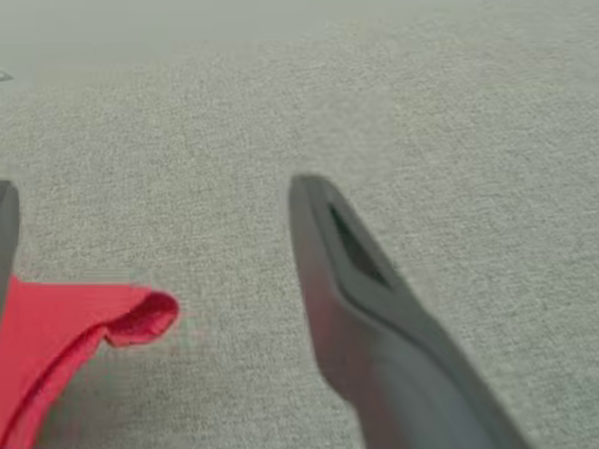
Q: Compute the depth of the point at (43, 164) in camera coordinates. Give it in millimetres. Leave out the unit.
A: 335
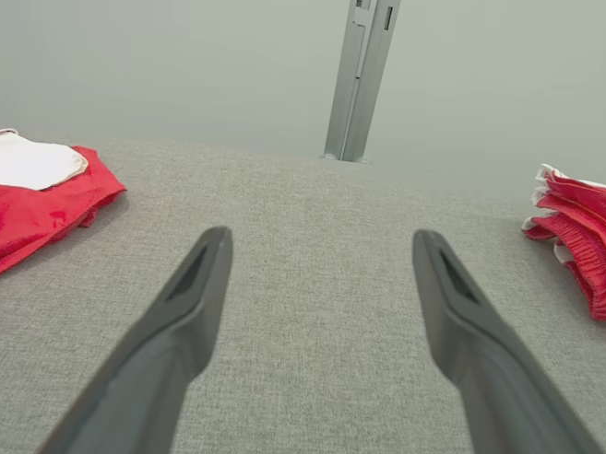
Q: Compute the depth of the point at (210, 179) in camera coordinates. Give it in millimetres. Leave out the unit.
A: 400
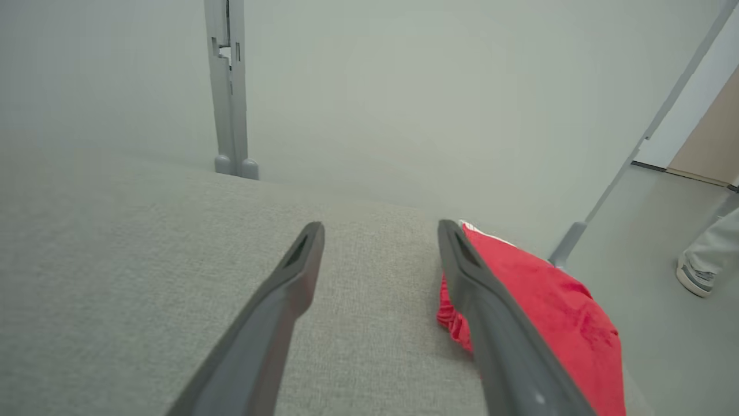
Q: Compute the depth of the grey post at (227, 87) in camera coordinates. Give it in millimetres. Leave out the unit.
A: 629
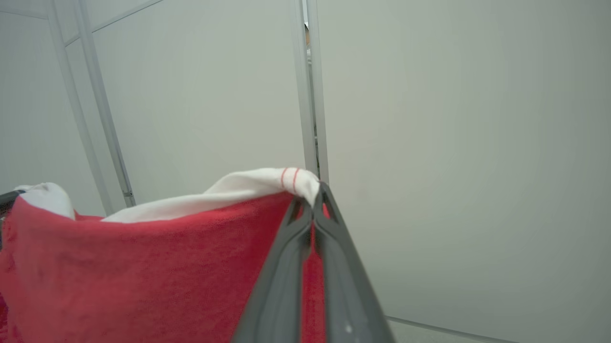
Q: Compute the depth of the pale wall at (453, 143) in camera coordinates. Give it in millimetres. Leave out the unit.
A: 481
